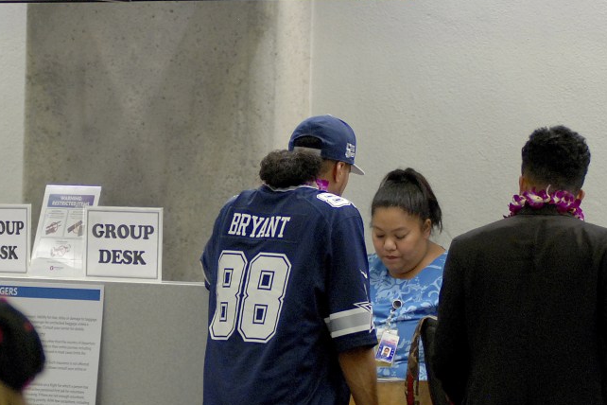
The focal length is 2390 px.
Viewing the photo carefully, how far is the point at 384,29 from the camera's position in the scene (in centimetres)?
1075

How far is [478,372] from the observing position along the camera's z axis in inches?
240

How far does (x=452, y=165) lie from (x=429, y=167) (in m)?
0.12

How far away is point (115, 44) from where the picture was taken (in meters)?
10.3

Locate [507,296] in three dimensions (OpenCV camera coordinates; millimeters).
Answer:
(511, 236, 5991)

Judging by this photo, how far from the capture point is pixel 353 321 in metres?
6.51

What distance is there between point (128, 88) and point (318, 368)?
386 centimetres

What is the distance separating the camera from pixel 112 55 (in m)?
10.3

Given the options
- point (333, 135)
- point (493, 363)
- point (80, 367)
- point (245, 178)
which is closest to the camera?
point (493, 363)

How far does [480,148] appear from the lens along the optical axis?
10.4 meters

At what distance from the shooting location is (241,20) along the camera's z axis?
10094mm

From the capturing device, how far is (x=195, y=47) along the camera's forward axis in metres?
10.2

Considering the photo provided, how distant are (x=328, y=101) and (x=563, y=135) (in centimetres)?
484

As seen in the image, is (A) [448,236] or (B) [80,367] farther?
(A) [448,236]

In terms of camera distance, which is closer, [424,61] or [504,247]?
[504,247]

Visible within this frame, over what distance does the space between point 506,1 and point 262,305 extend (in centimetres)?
401

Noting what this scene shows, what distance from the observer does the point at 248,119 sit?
10120mm

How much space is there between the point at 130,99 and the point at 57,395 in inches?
80.0

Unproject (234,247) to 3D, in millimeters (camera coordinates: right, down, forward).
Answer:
(-199, 128, 6813)

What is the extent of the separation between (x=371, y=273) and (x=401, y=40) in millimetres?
2248

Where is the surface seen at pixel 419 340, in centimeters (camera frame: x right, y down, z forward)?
(35, 42, 722)

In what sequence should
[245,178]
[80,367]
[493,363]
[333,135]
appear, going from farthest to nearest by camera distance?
[245,178] > [80,367] > [333,135] > [493,363]

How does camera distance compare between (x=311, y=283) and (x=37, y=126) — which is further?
(x=37, y=126)
